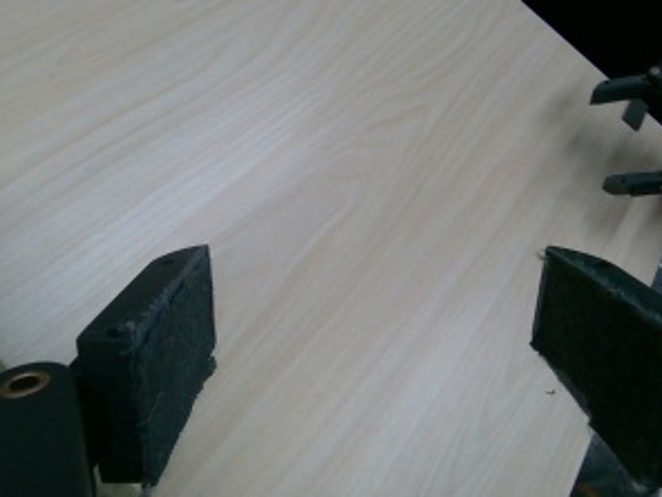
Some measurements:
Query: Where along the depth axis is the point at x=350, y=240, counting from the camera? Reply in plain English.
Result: It's about 32.3 cm away.
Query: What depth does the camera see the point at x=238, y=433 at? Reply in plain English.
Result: Somewhere near 25.7 cm.
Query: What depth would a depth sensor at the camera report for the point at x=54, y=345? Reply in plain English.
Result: It's 24.4 cm away.
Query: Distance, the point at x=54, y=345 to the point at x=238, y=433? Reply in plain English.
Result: Roughly 10.3 cm in a straight line.
